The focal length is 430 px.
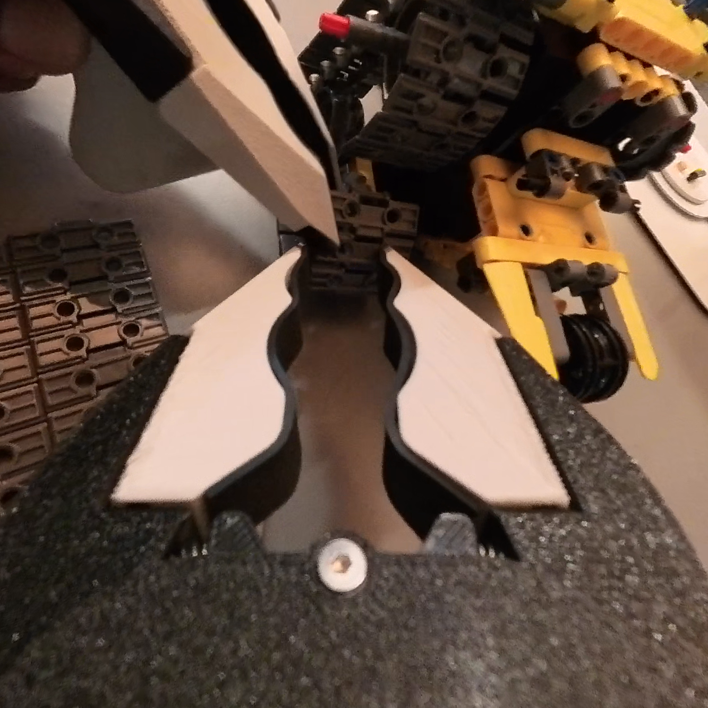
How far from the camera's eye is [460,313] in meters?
0.102

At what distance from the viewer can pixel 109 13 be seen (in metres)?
0.071

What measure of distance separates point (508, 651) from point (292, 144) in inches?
4.31

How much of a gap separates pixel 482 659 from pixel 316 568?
20mm

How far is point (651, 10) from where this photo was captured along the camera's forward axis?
110 millimetres

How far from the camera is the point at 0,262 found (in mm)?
132

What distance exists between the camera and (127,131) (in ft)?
0.344

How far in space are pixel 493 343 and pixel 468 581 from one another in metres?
0.051

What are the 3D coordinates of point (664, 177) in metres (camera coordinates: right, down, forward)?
(0.244, -0.141, 0.319)

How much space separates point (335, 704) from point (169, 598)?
21 millimetres

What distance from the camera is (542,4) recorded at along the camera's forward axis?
0.096 m

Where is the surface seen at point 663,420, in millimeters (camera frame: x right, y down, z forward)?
(176, 34, 251)

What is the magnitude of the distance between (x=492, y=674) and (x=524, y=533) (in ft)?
0.064

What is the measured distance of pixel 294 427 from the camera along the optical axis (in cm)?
7.8

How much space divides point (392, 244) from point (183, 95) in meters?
0.085

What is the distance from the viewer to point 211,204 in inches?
6.73

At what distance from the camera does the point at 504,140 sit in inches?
5.33

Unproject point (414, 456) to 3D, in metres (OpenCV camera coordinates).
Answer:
(0.010, 0.016, 0.073)
